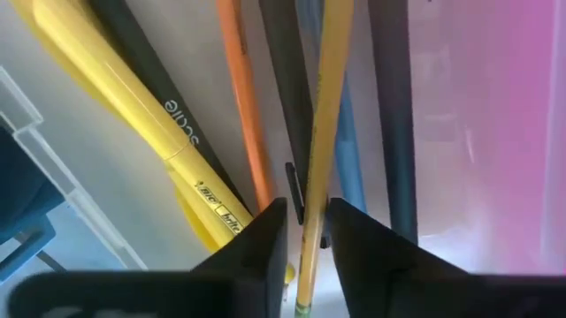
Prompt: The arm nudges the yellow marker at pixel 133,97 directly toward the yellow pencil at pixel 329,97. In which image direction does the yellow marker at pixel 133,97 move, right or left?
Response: right

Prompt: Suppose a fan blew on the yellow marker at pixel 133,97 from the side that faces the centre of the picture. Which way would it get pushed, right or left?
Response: left

